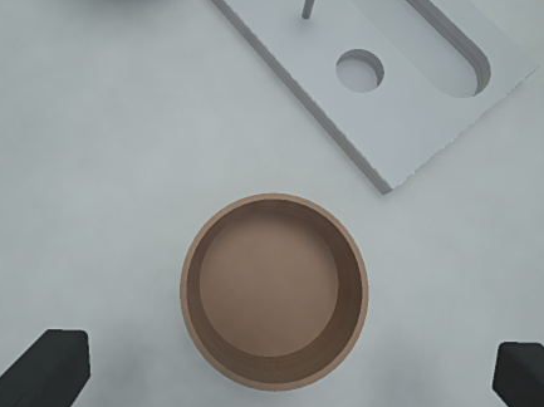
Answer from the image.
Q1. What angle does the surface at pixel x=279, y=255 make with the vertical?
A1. about 90 deg

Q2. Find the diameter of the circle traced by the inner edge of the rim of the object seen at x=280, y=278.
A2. about 6 cm

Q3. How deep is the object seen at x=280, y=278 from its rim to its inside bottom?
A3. about 3 cm

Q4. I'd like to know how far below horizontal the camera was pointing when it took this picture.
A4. about 80 deg

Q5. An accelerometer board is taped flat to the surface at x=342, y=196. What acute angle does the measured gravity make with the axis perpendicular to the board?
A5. about 0 deg

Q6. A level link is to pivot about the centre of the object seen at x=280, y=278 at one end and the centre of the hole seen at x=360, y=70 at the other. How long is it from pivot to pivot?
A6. about 10 cm

